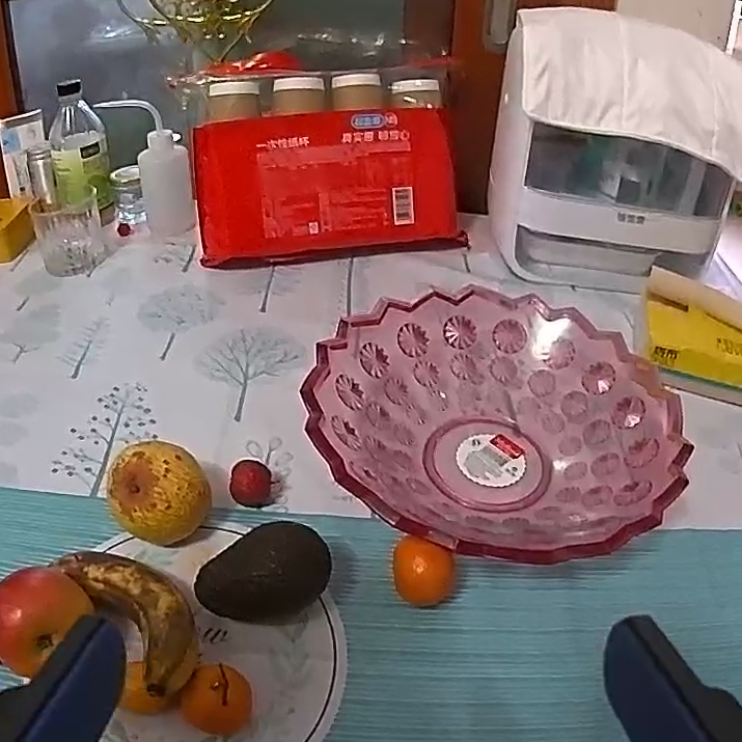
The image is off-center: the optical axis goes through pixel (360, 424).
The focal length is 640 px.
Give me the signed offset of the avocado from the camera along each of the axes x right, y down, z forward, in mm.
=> -58, 73, 356
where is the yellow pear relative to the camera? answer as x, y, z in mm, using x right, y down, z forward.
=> -131, 31, 386
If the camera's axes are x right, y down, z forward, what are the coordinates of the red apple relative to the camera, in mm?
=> -184, 98, 312
